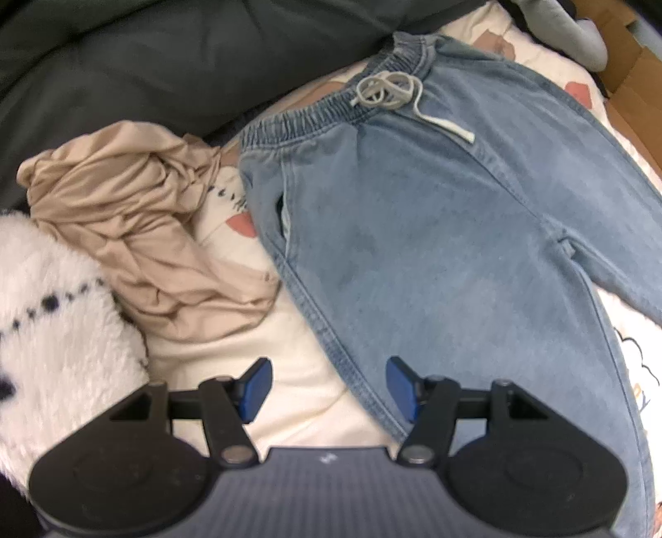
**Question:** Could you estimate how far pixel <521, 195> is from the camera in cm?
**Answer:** 26.4

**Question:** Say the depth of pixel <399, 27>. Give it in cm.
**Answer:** 32.1

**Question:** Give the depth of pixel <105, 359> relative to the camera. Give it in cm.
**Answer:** 15.8

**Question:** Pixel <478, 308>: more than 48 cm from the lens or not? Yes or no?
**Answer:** No.

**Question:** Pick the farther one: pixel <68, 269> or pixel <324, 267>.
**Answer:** pixel <324, 267>

